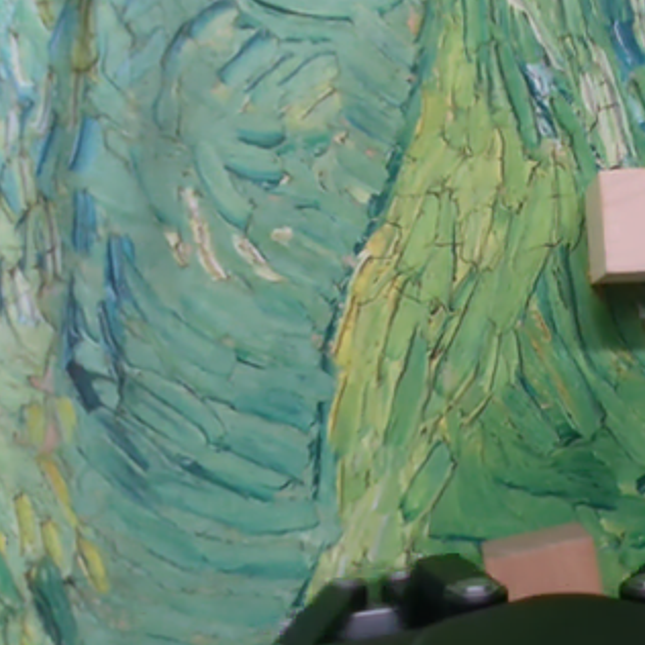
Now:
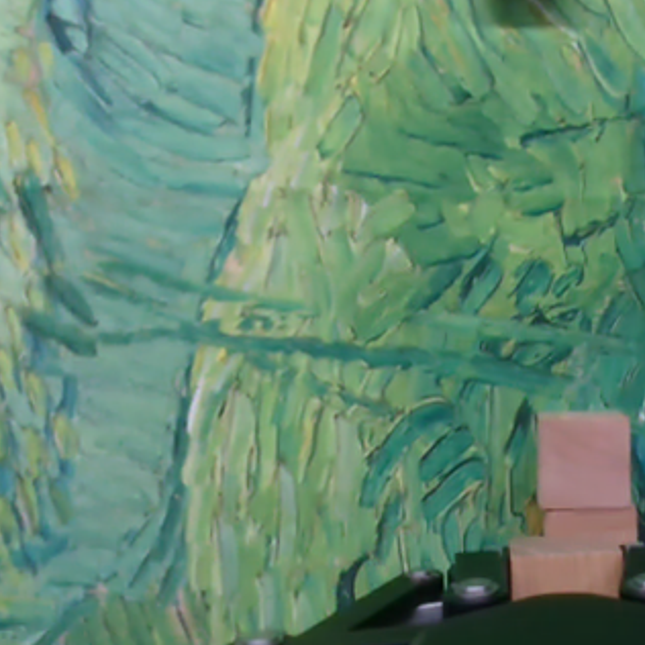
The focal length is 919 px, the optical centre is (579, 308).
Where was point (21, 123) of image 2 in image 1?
[35, 498]
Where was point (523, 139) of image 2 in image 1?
[640, 483]
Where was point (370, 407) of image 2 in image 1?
out of view
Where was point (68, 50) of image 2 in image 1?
[94, 406]
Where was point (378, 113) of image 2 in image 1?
[471, 460]
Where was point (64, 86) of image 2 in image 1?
[89, 452]
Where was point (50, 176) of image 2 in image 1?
[72, 565]
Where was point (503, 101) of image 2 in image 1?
[616, 438]
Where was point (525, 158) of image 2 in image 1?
[643, 506]
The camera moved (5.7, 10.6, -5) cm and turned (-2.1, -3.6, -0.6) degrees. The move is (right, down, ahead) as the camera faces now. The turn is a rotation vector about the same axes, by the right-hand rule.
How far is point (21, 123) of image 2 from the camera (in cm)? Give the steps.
In image 1: (35, 498)
Lens distortion: small
Without the rotation = (35, 498) rotated by (2.1, 3.6, 0.6) degrees = (112, 452)
Disparity in y = 452 − 123 = 329 px
Pixels from centre = 452 − 308 = 144 px
Depth = (focal length × move down − pixels from centre × move ahead) / disparity = (919 × 10.6 − 144 × (-5)) / 329 = (9741.4 − (-720)) / 329 = 10461.4 / 329 = 31.8 cm
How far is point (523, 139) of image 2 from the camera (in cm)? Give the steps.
In image 1: (640, 483)
Lens distortion: small
Without the rotation = (640, 483) rotated by (2.1, 3.6, 0.6) degrees = (696, 450)
Disparity in y = 450 − 139 = 311 px
Pixels from centre = 450 − 308 = 142 px
Depth = (focal length × move down − pixels from centre × move ahead) / disparity = (919 × 10.6 − 142 × (-5)) / 311 = (9741.4 − (-710)) / 311 = 10451.4 / 311 = 33.6 cm
